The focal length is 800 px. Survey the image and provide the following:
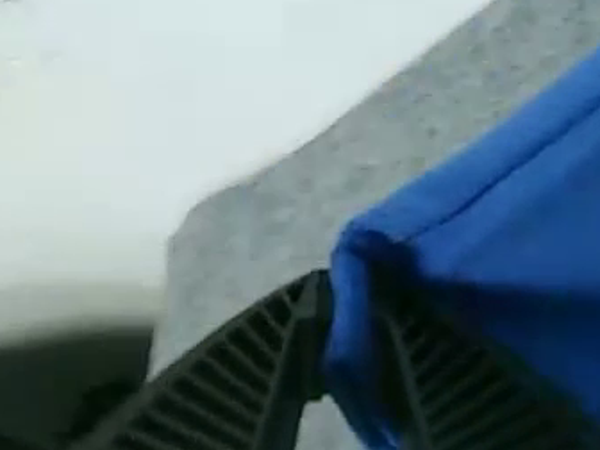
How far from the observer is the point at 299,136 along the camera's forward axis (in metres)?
0.507

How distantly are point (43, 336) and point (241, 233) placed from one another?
297 mm

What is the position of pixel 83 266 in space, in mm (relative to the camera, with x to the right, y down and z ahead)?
(-164, 31, 645)

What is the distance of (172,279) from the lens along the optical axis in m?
0.572

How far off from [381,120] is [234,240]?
13.5 centimetres

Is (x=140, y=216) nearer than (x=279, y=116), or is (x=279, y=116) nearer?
(x=279, y=116)

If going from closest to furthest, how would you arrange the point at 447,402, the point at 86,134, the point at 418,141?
the point at 447,402, the point at 418,141, the point at 86,134

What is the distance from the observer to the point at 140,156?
1.753 ft

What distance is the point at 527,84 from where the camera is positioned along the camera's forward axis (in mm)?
359

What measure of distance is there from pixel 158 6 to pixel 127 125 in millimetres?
102

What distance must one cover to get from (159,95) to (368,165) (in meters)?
0.137

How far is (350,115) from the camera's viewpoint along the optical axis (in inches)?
18.64

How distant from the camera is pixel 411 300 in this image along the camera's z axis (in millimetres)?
124

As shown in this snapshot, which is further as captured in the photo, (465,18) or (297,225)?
(297,225)

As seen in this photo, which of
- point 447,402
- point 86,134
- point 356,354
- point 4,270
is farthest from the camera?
point 4,270

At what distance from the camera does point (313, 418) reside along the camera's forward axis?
0.393 m

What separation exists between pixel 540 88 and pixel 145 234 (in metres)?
0.343

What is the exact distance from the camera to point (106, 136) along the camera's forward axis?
1.704 ft

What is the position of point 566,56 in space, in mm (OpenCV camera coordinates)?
(119, -75, 346)

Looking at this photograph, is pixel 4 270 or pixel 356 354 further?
pixel 4 270

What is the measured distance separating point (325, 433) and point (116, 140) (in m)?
0.241

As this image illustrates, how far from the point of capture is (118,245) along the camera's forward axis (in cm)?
61.8

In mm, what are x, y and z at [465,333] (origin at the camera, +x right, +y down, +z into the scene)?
(23, 15, 112)
